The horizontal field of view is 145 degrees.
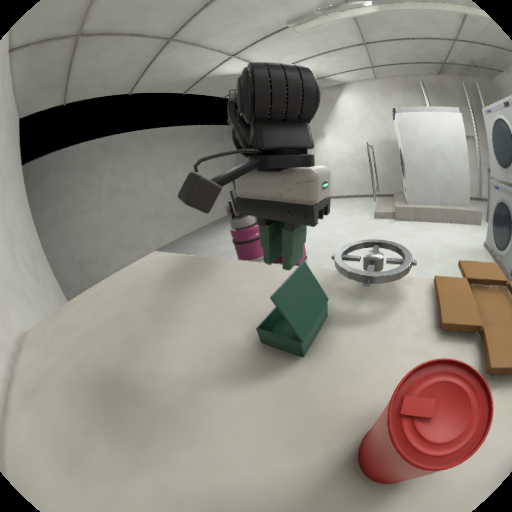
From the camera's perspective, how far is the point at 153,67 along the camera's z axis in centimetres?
179.4

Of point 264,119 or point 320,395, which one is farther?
point 320,395

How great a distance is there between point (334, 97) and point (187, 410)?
20.677 feet

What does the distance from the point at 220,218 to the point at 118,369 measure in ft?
21.71

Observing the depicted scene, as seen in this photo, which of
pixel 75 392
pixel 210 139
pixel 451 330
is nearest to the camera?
pixel 451 330

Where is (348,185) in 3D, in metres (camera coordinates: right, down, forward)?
(2.619, -1.996, 5.069)

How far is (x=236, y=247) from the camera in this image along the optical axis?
4.426 feet

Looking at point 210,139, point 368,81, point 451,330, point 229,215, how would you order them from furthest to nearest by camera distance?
point 210,139
point 368,81
point 229,215
point 451,330

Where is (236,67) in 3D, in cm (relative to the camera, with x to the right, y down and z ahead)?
(-35.7, -345.5, 254.3)

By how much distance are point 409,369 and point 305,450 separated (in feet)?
0.54

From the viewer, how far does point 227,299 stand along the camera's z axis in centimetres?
46.0

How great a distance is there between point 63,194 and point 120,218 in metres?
1.64

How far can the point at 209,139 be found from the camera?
598.6 cm

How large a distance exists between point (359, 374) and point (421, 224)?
3462 mm

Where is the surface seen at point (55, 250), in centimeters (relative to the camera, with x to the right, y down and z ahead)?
(-440.9, -12.1, 287.2)

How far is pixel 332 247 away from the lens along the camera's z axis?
2553mm

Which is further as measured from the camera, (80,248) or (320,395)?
(80,248)

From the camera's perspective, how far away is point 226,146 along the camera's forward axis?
21.687ft

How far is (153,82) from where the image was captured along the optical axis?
2211 millimetres

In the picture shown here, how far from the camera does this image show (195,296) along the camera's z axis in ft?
1.66

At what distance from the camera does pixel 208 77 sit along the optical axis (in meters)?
2.69

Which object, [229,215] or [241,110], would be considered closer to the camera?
[241,110]

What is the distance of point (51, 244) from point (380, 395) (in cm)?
532.5
